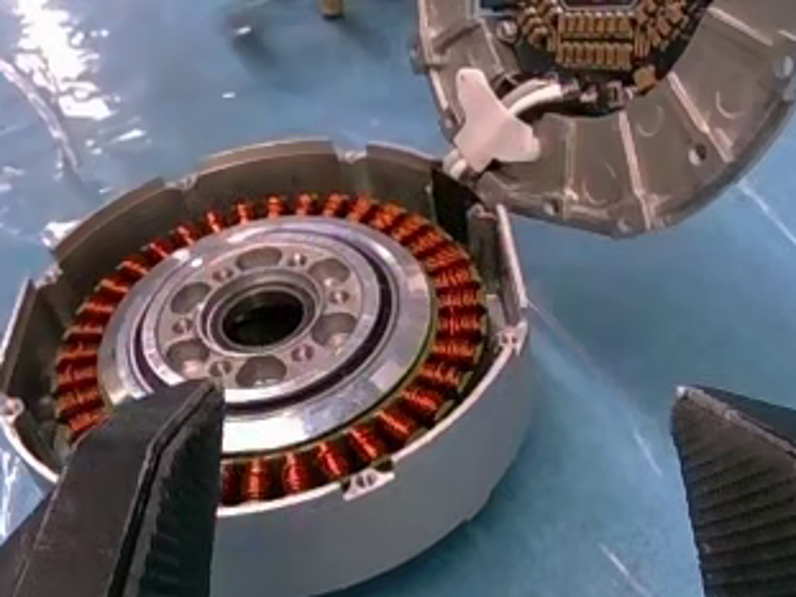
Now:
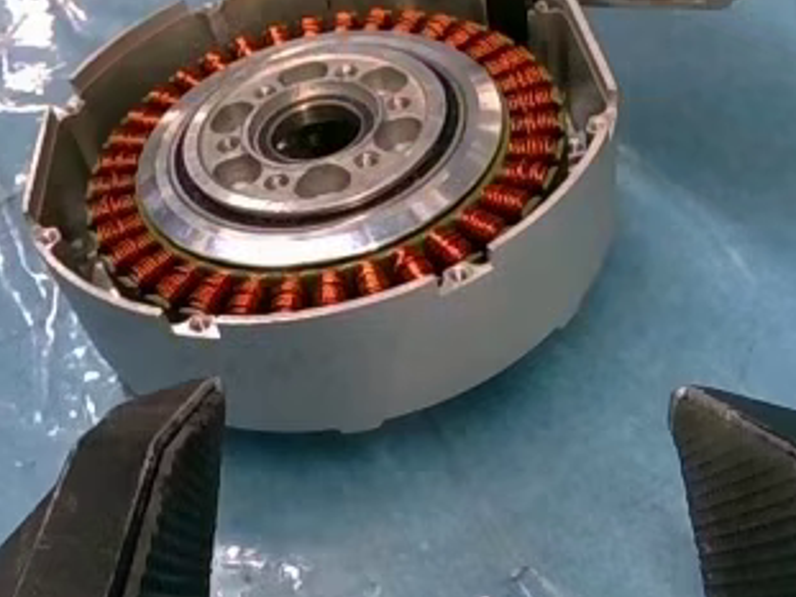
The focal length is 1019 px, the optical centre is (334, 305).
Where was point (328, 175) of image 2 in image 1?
[267, 366]
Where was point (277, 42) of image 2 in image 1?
[243, 220]
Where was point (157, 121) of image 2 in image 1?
[126, 291]
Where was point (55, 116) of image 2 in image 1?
[33, 285]
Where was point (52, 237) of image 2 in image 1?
[16, 407]
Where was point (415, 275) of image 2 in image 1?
[332, 471]
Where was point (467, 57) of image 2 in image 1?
[407, 253]
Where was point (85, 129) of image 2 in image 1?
[61, 296]
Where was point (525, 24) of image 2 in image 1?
[465, 222]
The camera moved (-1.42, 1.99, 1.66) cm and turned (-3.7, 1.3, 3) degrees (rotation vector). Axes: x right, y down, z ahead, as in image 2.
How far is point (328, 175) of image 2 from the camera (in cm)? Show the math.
In image 1: (267, 366)
Lens distortion: small
With the camera's turn undone = (267, 366) rotated by (3.7, -1.3, -3) degrees = (245, 304)
Disparity in y = 304 − 175 = 129 px
Pixels from centre = 304 − 305 = -1 px
Depth = (focal length × move down − pixels from centre × move ahead) ÷ disparity = (1019 × 1.99 − (-1) × 1.66) ÷ 129 = (2027.81 − (-1.66)) ÷ 129 = 2029.47 ÷ 129 = 15.7 cm
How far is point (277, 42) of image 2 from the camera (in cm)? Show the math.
In image 1: (243, 220)
Lens distortion: small
With the camera's turn undone = (243, 220) rotated by (3.7, -1.3, -3) degrees = (213, 159)
Disparity in y = 159 − 42 = 117 px
Pixels from centre = 159 − 305 = -146 px
Depth = (focal length × move down − pixels from centre × move ahead) ÷ disparity = (1019 × 1.99 − (-146) × 1.66) ÷ 117 = (2027.81 − (-242.36)) ÷ 117 = 2270.17 ÷ 117 = 19.4 cm
